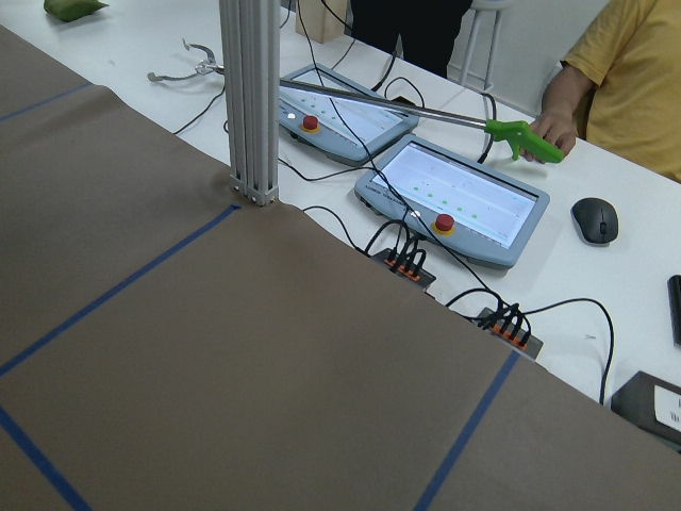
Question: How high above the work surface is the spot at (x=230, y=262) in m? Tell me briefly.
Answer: The spot at (x=230, y=262) is 0.000 metres above the work surface.

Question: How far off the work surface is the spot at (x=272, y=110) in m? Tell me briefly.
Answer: Relative to the work surface, the height of the spot at (x=272, y=110) is 0.148 metres.

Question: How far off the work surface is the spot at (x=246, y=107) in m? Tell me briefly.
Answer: Measured up from the work surface, the spot at (x=246, y=107) is at 0.145 metres.

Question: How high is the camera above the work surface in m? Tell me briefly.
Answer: The camera is 0.474 metres above the work surface.

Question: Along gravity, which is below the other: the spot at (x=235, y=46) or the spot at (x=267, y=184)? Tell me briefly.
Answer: The one that's lower is the spot at (x=267, y=184).

